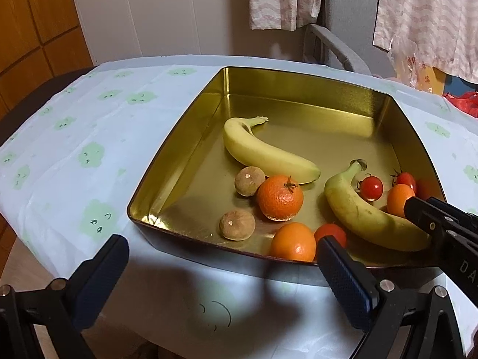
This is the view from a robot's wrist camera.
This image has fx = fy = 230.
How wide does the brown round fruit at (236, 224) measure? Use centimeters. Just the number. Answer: 2.9
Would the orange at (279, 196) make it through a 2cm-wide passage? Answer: No
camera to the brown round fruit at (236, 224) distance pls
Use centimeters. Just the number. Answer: 17.2
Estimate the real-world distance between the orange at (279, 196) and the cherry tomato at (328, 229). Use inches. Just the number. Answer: 1.9
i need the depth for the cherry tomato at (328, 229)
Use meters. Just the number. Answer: 0.162
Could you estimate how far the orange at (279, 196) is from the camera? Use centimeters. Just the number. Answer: 17.6
